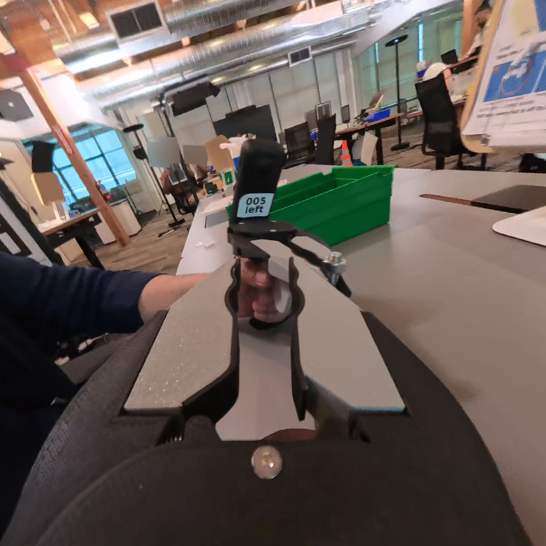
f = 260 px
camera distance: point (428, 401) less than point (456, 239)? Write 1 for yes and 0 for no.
1
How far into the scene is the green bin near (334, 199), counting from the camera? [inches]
18 inches
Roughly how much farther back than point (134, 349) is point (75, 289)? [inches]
12 inches
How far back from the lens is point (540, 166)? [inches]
82 inches
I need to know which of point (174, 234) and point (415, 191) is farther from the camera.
Point (174, 234)
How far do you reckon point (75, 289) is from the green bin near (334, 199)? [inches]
17 inches
